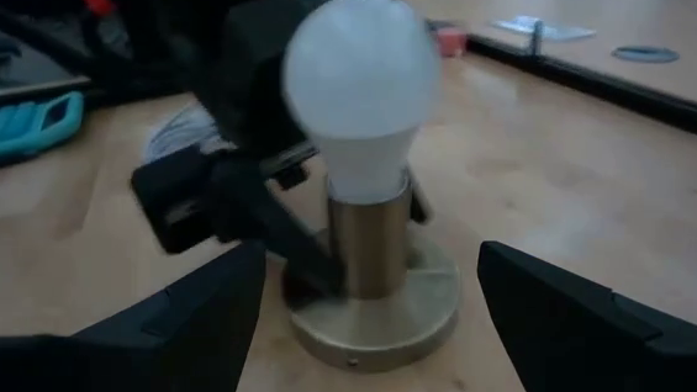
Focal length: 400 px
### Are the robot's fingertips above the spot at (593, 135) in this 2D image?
no

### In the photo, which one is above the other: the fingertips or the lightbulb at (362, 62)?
the lightbulb at (362, 62)

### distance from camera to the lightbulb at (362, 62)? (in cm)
14.1 cm

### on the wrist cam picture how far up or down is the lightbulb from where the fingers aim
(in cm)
4.7 cm up

